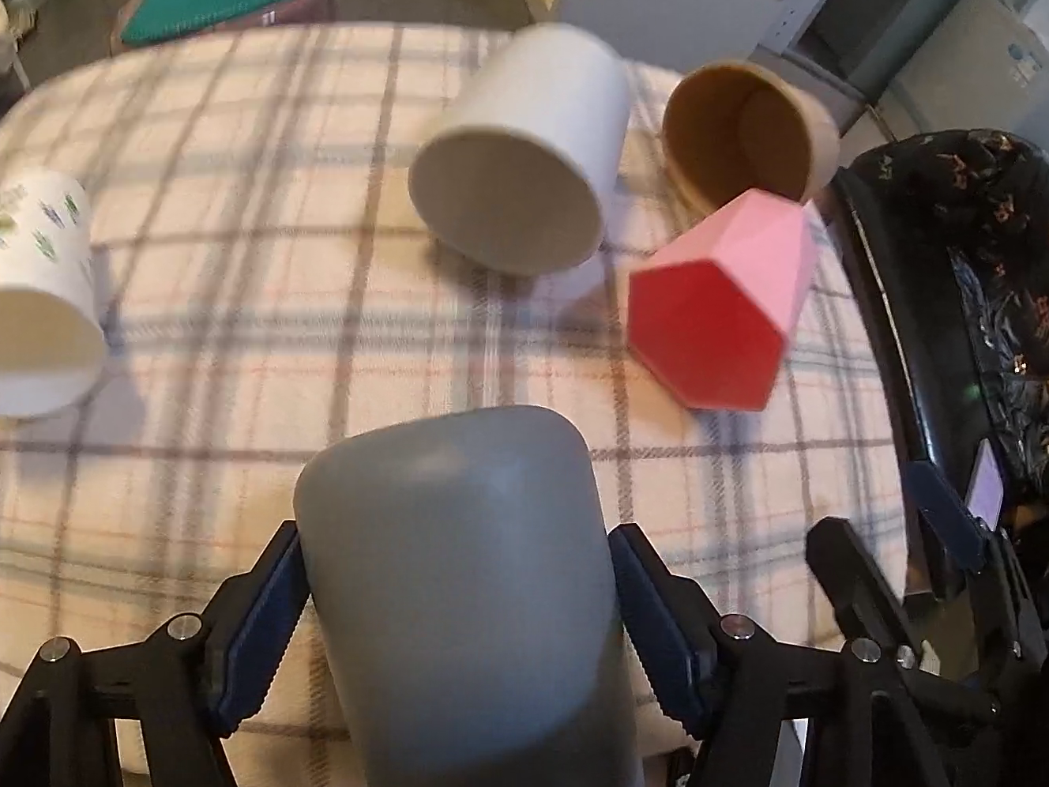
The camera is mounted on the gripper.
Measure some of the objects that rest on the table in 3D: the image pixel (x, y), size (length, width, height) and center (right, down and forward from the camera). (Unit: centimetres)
- white cup: [517, 175], [9.1, 6.5, 6.8], [0.4, -9.8, 17.3] cm

